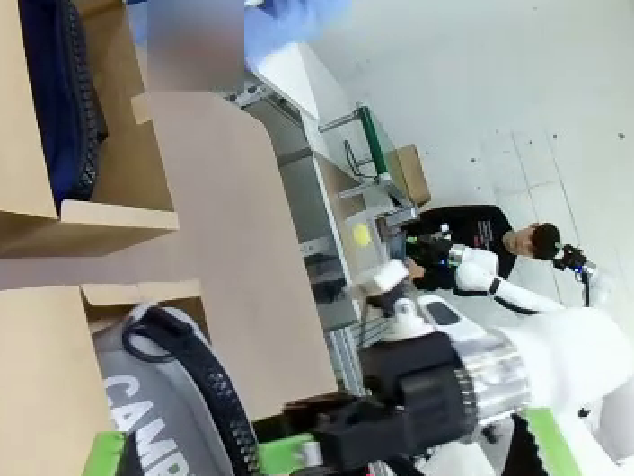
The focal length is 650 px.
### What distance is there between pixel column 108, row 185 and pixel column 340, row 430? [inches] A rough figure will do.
13 in

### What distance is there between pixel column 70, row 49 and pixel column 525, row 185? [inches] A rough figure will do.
125 in

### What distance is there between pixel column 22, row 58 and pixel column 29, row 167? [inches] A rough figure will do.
3 in

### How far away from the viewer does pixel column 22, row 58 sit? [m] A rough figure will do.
Maybe 0.40 m.

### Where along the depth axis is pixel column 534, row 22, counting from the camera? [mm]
Maybe 3412 mm.

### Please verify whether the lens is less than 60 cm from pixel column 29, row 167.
yes

